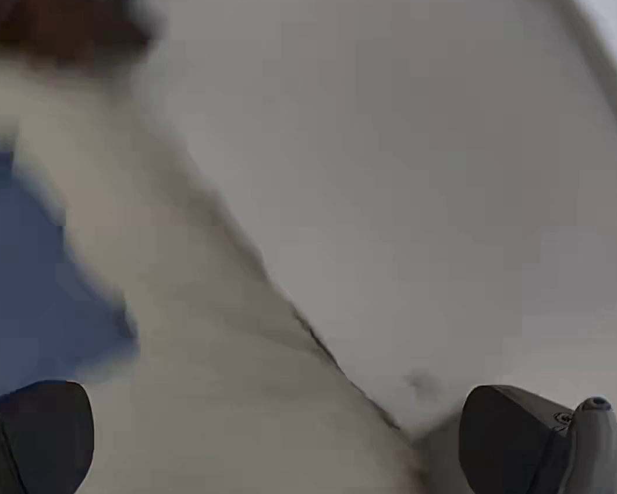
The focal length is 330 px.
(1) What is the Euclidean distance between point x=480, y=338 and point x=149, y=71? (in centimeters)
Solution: Somewhere around 199.3 centimeters.
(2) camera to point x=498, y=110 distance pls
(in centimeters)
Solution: That's 119.2 centimeters.
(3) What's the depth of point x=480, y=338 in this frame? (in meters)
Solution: About 1.361 meters.
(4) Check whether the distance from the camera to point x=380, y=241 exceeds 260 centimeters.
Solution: no
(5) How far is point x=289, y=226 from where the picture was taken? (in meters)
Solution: The depth is 1.369 meters.
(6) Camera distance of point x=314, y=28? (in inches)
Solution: 47.5 inches.
